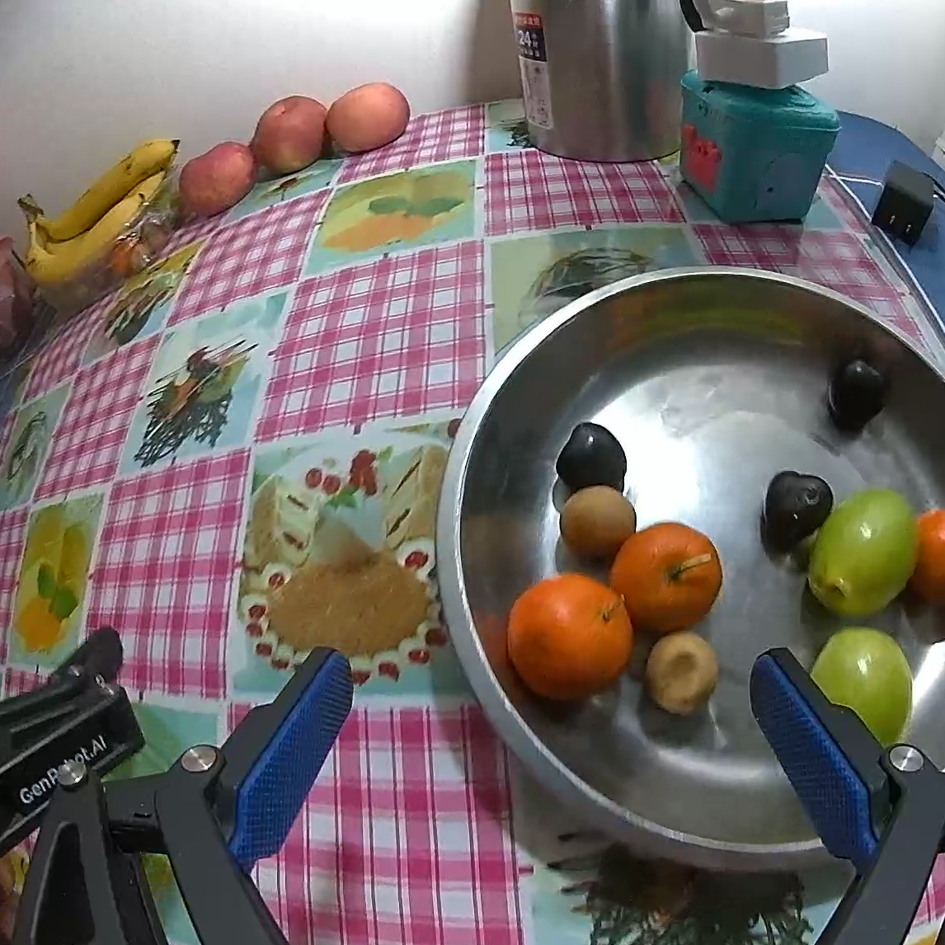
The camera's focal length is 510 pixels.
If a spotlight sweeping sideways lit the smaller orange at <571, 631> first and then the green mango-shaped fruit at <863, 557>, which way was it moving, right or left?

right

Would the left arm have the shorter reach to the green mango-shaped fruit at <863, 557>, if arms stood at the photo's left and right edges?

no

